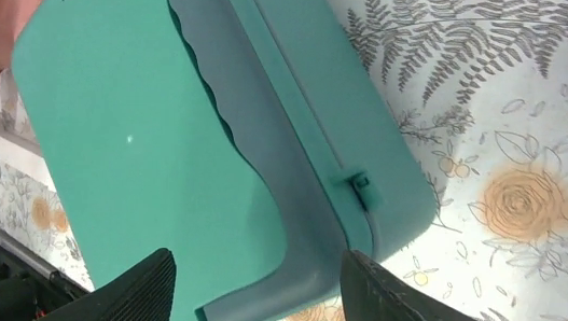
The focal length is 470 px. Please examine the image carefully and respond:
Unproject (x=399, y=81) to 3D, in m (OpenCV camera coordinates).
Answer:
(0.074, -0.051, 0.313)

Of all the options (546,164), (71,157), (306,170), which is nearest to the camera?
(306,170)

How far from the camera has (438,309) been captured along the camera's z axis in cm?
9.3

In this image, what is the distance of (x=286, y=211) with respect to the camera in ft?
0.59

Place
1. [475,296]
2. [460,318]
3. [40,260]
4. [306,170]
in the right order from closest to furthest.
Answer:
[460,318] < [306,170] < [475,296] < [40,260]

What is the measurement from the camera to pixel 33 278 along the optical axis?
21.20 inches

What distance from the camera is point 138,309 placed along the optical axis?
10.3 centimetres

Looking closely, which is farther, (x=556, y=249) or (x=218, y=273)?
(x=556, y=249)

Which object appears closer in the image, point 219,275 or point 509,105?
point 219,275

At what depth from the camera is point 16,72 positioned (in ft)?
0.90

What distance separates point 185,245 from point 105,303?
0.377ft

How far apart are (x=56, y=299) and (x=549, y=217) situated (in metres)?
0.50

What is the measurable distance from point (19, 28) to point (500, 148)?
20.19 inches

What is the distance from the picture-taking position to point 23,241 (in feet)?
1.86

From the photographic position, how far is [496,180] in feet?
0.93

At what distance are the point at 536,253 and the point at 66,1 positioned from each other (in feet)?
0.97

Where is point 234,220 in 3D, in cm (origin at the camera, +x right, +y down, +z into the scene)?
(-2.1, 2.5, 19.3)

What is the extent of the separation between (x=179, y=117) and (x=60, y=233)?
0.39 m

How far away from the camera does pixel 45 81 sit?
25.8 centimetres

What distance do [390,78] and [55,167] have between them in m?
0.21

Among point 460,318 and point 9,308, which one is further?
point 9,308

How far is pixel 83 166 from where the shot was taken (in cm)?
24.3

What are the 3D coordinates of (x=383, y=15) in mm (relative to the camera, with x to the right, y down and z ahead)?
(64, -94, 317)
